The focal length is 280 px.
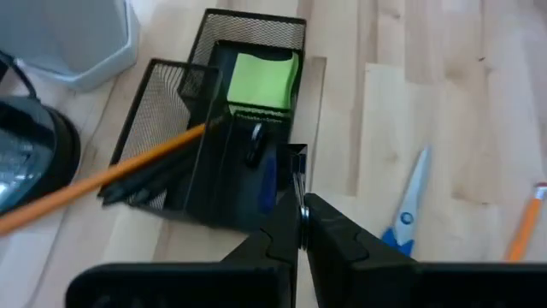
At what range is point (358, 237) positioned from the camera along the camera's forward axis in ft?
0.226

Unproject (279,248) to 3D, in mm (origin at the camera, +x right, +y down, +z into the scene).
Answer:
(1, 21, 63)

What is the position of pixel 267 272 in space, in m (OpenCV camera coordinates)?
(-0.001, 0.014, 0.034)

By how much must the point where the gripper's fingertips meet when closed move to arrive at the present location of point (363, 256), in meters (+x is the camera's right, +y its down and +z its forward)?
(0.009, 0.002, -0.050)

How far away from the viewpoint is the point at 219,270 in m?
0.034

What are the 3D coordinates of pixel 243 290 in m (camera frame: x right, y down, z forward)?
(-0.004, 0.017, 0.035)

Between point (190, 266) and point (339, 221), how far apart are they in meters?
0.053

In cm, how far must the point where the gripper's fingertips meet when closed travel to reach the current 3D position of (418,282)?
7.5

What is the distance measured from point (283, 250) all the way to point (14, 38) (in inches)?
12.97

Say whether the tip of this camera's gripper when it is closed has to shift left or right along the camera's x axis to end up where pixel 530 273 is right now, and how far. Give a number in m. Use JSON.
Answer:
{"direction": "right", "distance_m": 0.022}

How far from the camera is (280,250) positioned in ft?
0.204

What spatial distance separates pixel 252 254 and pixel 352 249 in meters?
0.023

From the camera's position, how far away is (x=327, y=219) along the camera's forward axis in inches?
3.14

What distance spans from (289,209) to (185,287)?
5.5 centimetres

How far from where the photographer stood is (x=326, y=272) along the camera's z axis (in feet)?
0.236

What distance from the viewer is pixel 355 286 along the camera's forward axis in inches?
2.11

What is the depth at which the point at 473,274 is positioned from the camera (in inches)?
1.36

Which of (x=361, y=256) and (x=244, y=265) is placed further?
(x=361, y=256)

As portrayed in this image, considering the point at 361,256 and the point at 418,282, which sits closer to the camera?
the point at 418,282

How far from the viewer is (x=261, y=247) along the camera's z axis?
6.3 centimetres

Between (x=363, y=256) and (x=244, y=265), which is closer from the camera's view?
(x=244, y=265)

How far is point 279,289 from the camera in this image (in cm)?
3.5

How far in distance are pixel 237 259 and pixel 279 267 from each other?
2.4 cm
